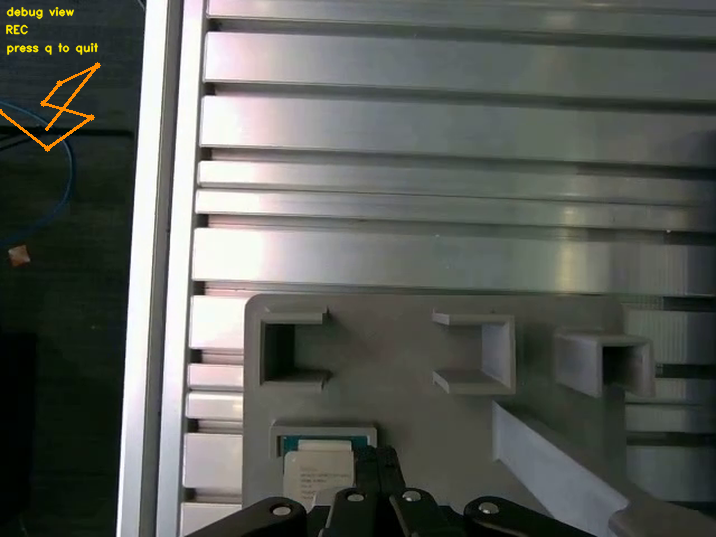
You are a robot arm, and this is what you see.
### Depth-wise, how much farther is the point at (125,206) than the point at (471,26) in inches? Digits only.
33.2

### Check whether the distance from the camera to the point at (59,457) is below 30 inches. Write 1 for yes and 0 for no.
0

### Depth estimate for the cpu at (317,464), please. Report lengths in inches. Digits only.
9.2

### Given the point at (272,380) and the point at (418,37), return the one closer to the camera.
point at (272,380)

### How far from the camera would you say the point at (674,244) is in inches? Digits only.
10.4

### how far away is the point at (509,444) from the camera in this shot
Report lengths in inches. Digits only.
9.0

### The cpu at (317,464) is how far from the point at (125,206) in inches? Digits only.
42.4

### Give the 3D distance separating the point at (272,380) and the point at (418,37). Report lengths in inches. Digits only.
8.5

